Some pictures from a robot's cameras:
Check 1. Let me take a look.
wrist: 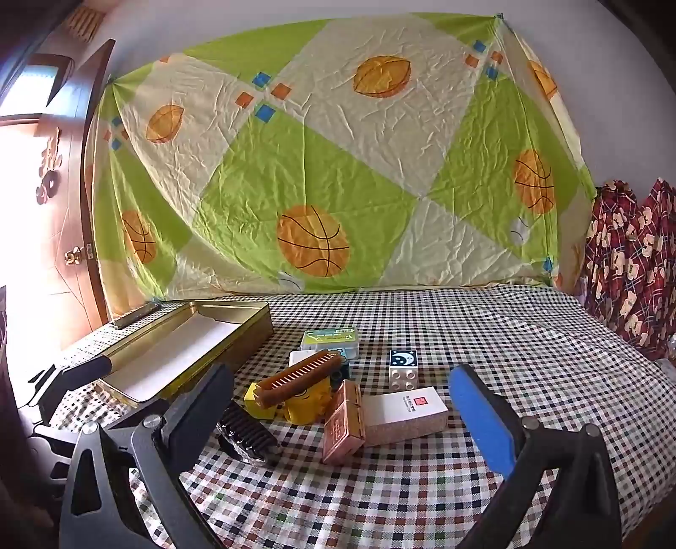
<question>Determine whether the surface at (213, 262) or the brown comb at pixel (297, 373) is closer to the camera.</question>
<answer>brown comb at pixel (297, 373)</answer>
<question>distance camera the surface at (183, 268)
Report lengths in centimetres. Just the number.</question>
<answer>59.5</answer>
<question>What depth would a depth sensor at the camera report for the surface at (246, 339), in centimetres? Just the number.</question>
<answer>34.8</answer>
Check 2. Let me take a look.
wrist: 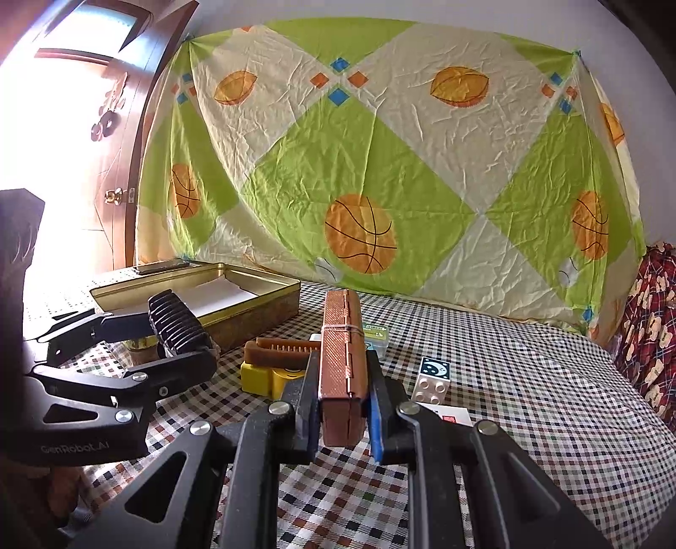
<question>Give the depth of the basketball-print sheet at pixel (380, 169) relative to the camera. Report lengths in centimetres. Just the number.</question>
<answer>47.4</answer>
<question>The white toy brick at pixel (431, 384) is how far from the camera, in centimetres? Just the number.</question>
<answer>21.7</answer>
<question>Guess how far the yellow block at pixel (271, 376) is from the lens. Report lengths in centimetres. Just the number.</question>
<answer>20.2</answer>
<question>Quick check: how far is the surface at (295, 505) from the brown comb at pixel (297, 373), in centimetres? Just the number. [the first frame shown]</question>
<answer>12.8</answer>
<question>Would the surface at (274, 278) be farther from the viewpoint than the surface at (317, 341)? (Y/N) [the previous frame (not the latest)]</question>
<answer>Y.</answer>
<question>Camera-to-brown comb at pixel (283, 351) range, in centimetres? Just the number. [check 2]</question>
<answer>20.4</answer>
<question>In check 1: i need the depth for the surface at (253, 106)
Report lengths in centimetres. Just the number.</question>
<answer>45.3</answer>
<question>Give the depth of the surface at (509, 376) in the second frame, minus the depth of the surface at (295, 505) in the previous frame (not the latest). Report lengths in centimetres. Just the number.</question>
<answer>13.4</answer>
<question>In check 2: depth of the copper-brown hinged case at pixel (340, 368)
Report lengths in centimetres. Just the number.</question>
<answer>9.5</answer>
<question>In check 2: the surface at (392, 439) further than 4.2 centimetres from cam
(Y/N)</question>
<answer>Y.</answer>
